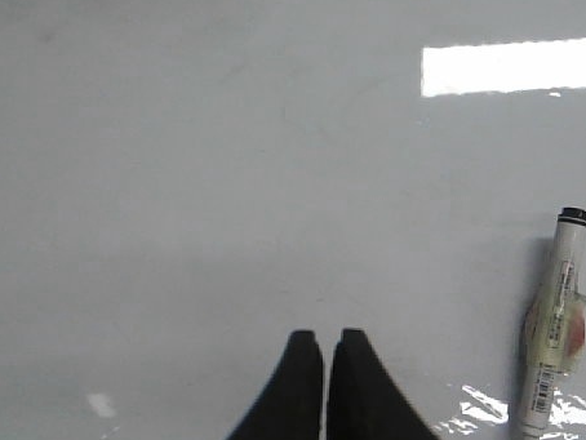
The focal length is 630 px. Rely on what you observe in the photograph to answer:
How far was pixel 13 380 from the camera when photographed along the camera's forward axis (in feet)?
1.206

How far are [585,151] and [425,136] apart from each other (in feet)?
0.294

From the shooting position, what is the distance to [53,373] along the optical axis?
365 millimetres

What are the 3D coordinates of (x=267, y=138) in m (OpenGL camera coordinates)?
(-0.015, 0.048, -0.374)

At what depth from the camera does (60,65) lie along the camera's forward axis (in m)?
0.395

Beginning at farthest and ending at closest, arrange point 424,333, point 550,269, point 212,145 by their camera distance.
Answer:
point 212,145 > point 424,333 > point 550,269

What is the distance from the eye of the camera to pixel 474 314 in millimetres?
345

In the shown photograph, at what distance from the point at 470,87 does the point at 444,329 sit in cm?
14.1

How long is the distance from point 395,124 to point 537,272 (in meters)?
0.115

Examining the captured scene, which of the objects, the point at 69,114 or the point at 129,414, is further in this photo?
the point at 69,114

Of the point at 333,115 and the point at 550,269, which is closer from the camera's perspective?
the point at 550,269

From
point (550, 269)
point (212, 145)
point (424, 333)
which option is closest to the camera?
point (550, 269)

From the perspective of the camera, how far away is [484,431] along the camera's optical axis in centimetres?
33.5

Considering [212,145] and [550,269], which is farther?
[212,145]

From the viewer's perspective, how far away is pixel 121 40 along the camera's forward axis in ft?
1.288

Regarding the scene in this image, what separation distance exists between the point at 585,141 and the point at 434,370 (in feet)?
0.507

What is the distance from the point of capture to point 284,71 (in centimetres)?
37.9

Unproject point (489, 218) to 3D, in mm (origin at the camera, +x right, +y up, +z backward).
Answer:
(110, 1, -352)

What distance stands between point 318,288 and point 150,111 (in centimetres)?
14.5

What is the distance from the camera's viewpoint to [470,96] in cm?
36.5

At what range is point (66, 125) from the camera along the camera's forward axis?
0.389 m

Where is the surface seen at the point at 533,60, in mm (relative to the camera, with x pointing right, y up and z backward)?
(141, 94, -364)

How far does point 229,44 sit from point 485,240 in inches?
7.52
